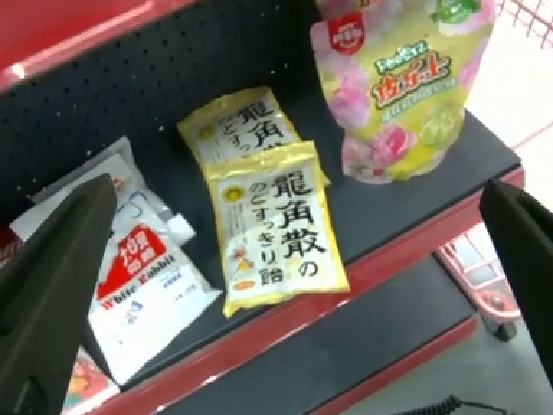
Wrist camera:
**Question:** I need to know: is the surface at (x=162, y=0) nearer the camera than the surface at (x=196, y=68) is? Answer yes or no.
**Answer:** yes

**Question:** I need to know: is the surface at (x=401, y=20) nearer the camera than the surface at (x=97, y=150) is? Answer yes or no.
**Answer:** yes

**Question:** I need to know: is the surface at (x=287, y=260) nearer the camera than the surface at (x=0, y=206) is? Answer yes or no.
**Answer:** yes

**Question:** What distance separates the surface at (x=170, y=211) from the camera?
**Answer:** approximately 0.556 metres

**Question:** In three-dimensional space, how far apart are the surface at (x=170, y=211) and the surface at (x=401, y=20)?
**Answer:** approximately 0.319 metres

